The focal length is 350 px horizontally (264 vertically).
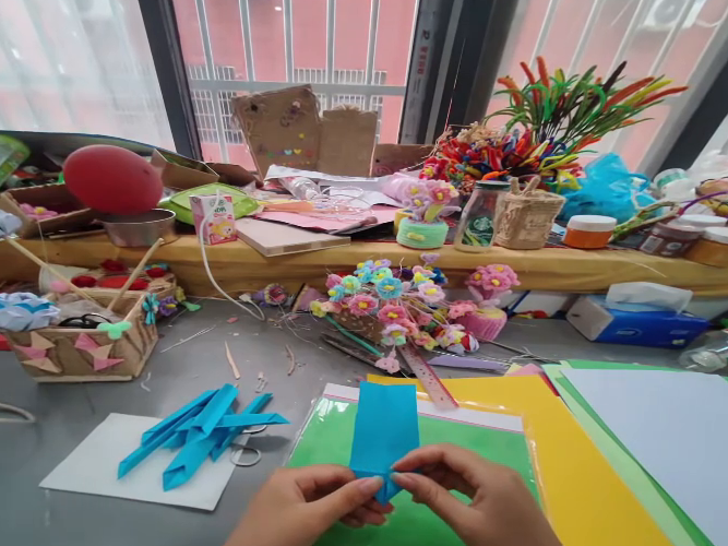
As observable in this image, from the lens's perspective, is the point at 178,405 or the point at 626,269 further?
the point at 626,269

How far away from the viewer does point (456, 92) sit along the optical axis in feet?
3.133

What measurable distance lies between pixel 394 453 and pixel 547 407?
8.42 inches

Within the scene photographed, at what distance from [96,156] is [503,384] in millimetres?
612

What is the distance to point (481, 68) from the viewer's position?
0.933m

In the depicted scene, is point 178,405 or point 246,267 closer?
point 178,405

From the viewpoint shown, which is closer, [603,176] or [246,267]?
[246,267]

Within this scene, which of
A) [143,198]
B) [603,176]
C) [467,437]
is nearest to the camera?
[467,437]

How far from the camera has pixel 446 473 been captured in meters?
0.228

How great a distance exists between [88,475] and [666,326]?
2.408 feet

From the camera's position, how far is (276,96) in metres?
0.954

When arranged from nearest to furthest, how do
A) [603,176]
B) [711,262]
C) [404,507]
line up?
[404,507] < [711,262] < [603,176]

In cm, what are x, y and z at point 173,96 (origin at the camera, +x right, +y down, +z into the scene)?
(-49.2, -59.6, 93.4)

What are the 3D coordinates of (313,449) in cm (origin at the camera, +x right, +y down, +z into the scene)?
(-4.8, 22.4, 30.4)

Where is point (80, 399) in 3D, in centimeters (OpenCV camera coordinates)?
(-29.1, 17.2, 32.0)

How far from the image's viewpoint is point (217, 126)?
106.2 cm

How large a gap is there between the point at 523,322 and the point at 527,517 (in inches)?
18.33

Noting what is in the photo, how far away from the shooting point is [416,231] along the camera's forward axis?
0.508m

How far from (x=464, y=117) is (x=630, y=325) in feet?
2.583

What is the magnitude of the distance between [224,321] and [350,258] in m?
0.222

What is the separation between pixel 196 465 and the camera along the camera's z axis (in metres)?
0.257

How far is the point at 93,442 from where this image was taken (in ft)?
0.891

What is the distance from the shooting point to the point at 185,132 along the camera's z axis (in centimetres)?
97.6
